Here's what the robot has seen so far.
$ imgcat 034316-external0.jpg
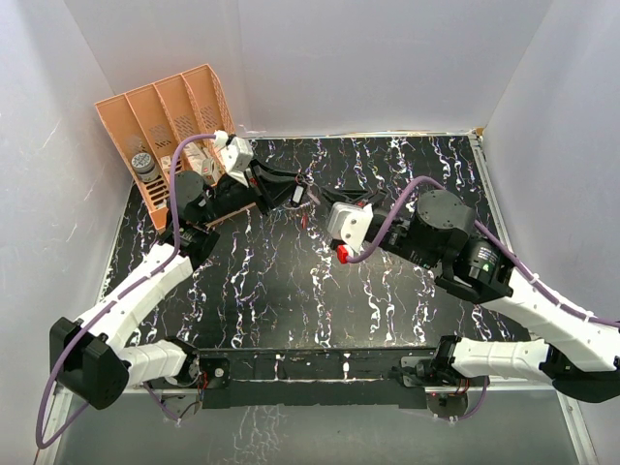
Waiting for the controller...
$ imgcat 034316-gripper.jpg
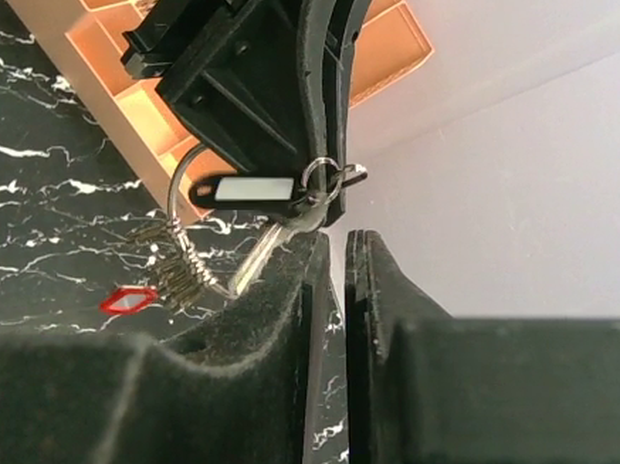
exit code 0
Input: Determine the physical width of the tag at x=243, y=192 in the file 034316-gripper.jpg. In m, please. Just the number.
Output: 0.014
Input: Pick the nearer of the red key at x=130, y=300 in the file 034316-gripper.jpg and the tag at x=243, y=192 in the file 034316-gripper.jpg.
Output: tag
